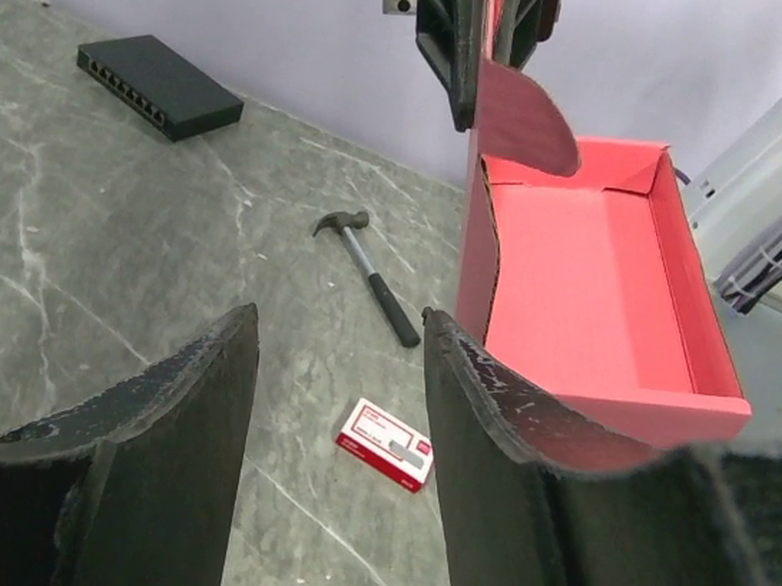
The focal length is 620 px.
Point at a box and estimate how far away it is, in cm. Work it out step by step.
Pixel: (377, 436)
Endpoints: (375, 467), (403, 423)
Span in pixels = sqrt((403 - 375)^2 + (467 - 423)^2) = 52 px
True span ≈ 3.9 cm
Distance = focal length * true span / span in pixels = 620 * 3.9 / 52 = 46.5 cm
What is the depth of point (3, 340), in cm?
41.2
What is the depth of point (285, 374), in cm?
47.6
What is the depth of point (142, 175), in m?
0.588
